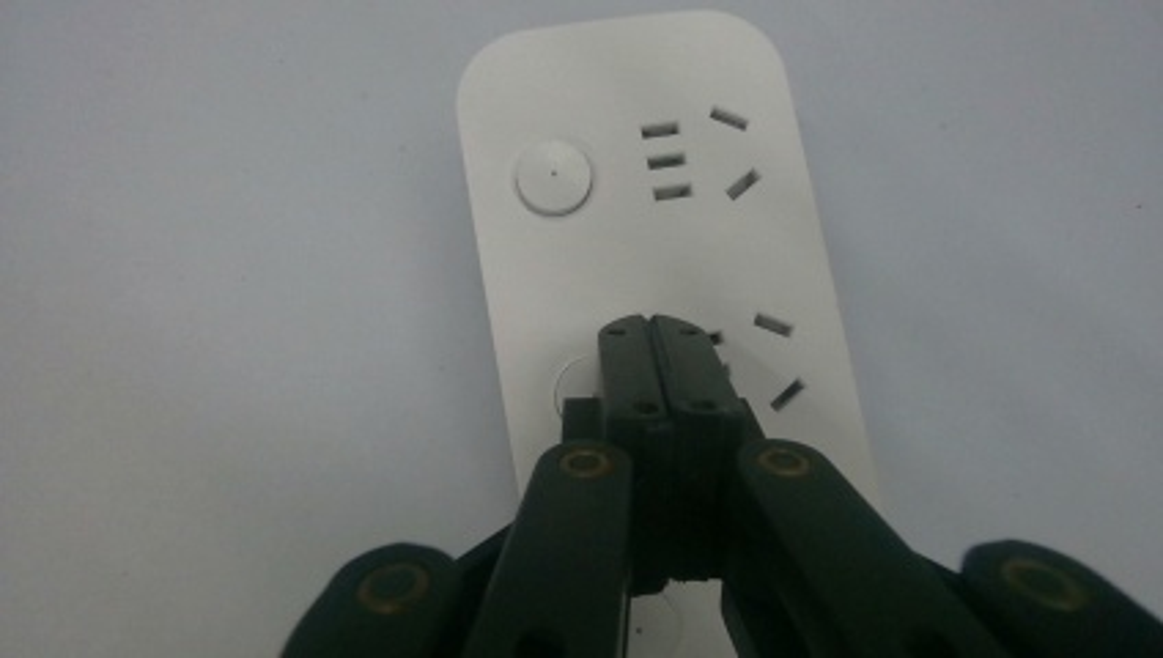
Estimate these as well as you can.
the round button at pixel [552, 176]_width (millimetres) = 14
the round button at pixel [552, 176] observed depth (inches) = 4
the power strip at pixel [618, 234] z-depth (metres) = 0.11
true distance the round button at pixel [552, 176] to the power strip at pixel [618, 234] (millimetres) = 16
